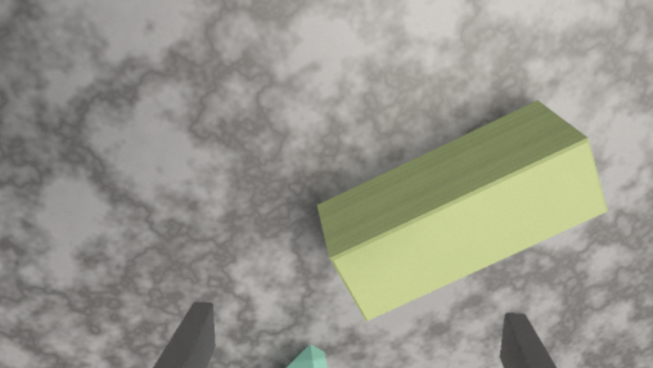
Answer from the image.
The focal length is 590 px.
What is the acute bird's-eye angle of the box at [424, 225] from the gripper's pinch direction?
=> 25°.
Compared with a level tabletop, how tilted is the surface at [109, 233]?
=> 0°.
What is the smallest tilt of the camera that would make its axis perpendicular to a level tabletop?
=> 29°.
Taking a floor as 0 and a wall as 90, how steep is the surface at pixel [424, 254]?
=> 0°.
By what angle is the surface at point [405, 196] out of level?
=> 90°.
